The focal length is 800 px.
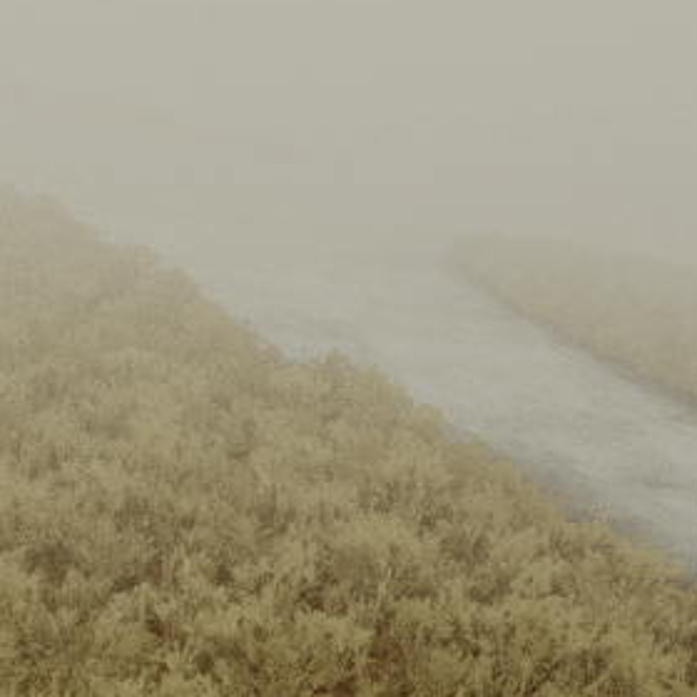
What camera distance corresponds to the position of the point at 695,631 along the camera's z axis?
5.58 meters

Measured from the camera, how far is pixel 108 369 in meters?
9.41

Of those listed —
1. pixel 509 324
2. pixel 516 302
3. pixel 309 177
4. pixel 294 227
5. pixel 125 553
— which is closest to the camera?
pixel 125 553

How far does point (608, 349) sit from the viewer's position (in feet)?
53.0

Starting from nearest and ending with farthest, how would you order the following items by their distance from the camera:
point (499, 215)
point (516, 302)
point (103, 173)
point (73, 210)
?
point (516, 302)
point (73, 210)
point (103, 173)
point (499, 215)

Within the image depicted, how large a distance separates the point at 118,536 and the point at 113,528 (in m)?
0.08

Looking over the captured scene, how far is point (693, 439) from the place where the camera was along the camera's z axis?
11463 mm

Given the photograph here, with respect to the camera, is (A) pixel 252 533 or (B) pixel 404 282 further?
(B) pixel 404 282

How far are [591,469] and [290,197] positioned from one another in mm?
28815

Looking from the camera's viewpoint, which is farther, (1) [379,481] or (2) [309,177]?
(2) [309,177]

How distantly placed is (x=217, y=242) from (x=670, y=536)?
1629cm

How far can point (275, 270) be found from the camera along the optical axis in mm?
19699

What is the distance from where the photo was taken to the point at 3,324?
9.53 metres

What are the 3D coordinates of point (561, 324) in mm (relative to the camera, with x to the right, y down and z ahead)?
(4895, -538, 18132)

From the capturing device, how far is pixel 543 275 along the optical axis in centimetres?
2315

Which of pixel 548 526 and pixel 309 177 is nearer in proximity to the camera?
pixel 548 526

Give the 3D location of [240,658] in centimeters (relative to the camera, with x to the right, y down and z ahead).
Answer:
(-66, 190, 483)
